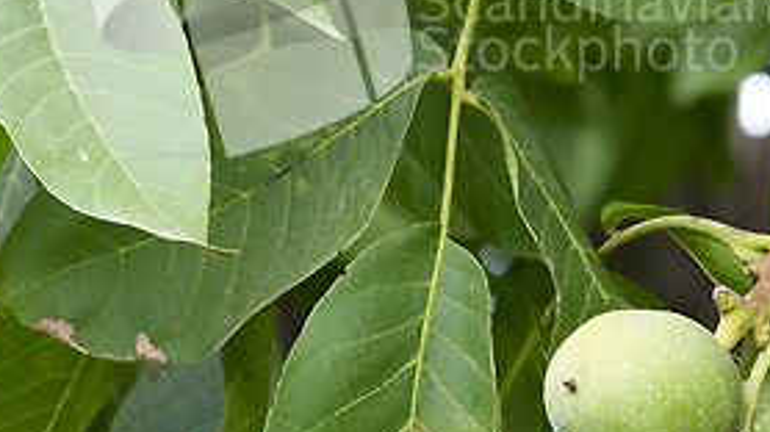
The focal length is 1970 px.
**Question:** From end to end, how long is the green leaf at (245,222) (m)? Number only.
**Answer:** 0.112

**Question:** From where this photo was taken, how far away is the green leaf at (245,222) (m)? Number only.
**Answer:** 0.456

